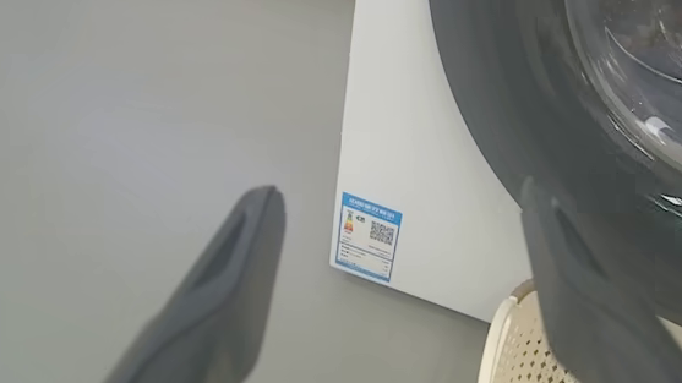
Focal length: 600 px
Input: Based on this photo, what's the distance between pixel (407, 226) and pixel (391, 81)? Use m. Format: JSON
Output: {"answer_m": 0.169}
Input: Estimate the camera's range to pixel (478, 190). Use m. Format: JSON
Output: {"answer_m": 0.561}
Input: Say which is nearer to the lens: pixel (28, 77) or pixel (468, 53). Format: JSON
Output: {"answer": "pixel (468, 53)"}
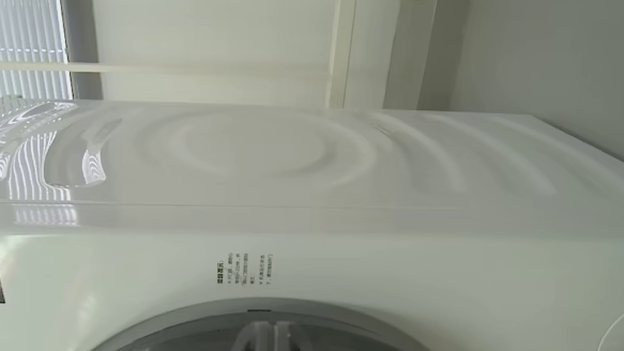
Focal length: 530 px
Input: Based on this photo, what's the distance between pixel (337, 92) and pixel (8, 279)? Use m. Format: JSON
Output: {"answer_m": 1.064}
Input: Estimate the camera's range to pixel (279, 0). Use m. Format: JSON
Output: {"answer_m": 1.335}
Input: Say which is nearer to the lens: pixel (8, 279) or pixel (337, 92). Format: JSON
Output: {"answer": "pixel (8, 279)"}
